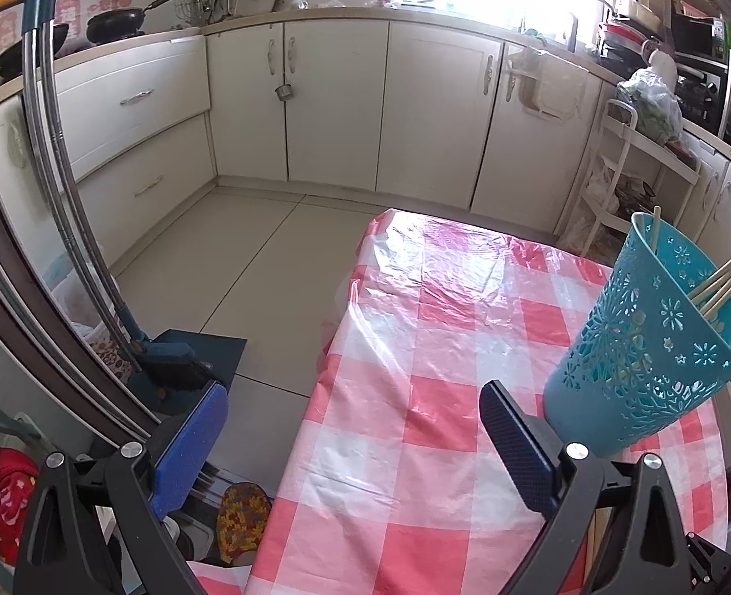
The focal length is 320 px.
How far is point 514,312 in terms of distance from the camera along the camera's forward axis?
11.36 inches

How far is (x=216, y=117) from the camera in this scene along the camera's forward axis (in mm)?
1039

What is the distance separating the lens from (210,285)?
0.878 meters

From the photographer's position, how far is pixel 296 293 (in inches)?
34.70

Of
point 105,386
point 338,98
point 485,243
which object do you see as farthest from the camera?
point 338,98

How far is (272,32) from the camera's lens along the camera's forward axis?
770 mm

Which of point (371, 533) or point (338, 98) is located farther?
point (338, 98)

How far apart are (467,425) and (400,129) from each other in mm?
1022

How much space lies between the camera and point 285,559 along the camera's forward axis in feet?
0.424

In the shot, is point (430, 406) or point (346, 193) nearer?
point (430, 406)

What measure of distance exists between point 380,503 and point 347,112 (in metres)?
1.117

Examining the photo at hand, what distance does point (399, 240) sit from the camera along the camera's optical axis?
345 millimetres

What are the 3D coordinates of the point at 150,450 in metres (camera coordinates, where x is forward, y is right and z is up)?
(0.063, -0.058, -0.042)

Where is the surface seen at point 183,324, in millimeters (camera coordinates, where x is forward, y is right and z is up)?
(764, -501, -76)

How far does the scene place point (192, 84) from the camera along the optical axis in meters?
0.846

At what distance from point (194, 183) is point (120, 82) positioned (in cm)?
61.1

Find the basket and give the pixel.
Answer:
(650,351)

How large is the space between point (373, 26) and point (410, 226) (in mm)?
854
